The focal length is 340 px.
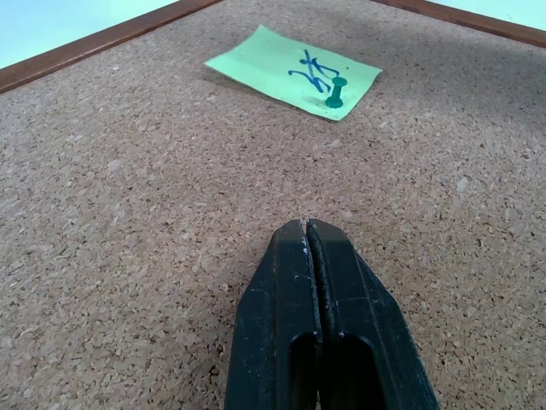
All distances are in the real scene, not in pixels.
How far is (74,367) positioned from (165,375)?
0.02 metres

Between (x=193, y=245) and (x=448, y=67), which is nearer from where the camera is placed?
(x=193, y=245)

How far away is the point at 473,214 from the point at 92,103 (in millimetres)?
161

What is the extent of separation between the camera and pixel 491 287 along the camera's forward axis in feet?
0.32

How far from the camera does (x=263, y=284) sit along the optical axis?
0.07m

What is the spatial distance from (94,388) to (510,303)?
0.373 ft

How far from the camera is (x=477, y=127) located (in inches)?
5.73

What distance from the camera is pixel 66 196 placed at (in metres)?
0.12

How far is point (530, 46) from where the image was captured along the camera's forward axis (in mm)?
193

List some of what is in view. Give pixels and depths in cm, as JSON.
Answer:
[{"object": "green pushpin", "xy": [334, 91], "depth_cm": 15.6}]

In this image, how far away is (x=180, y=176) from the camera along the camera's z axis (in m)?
0.12

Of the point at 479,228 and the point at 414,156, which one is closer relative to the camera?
the point at 479,228

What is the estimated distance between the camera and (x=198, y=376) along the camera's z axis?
82mm

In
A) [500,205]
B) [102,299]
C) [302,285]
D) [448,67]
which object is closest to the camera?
[302,285]

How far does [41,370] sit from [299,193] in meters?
0.09

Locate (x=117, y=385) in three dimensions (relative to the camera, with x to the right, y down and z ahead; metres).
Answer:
(-0.038, 0.044, 0.080)

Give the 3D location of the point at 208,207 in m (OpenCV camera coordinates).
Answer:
(-0.022, 0.001, 0.114)

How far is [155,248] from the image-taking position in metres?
0.10
